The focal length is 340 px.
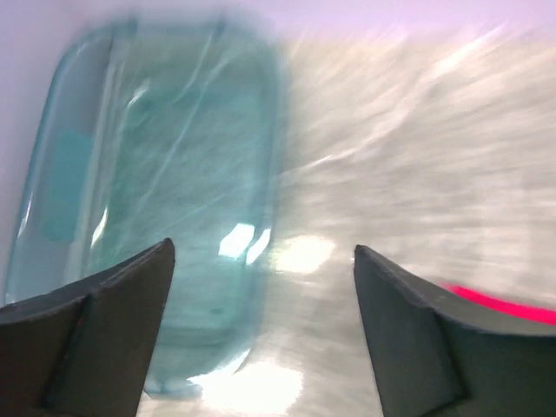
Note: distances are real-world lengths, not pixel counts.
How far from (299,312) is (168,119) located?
0.30 meters

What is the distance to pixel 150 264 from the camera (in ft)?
0.40

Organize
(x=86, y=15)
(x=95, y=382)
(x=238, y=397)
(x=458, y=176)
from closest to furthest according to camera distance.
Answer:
(x=95, y=382) < (x=238, y=397) < (x=458, y=176) < (x=86, y=15)

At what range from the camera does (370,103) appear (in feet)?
1.40

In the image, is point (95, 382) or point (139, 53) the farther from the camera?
point (139, 53)

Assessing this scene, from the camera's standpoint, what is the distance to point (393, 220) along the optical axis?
393mm

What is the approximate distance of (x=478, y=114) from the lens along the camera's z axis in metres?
0.41

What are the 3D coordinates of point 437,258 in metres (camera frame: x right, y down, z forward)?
(0.180, 0.053, 0.379)

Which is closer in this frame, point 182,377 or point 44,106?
point 182,377

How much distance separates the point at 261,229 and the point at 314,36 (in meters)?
0.25

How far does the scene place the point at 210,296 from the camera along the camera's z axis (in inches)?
15.48

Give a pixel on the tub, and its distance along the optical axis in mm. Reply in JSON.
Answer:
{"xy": [166, 156], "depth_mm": 437}

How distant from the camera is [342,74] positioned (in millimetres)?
440

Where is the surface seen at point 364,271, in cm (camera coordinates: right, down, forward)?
(3.4, 2.4, 13.3)

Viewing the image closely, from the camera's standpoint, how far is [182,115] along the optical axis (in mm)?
448

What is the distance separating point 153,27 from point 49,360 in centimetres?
47.2

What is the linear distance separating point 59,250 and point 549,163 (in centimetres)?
58.1

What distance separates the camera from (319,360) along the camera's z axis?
1.203ft
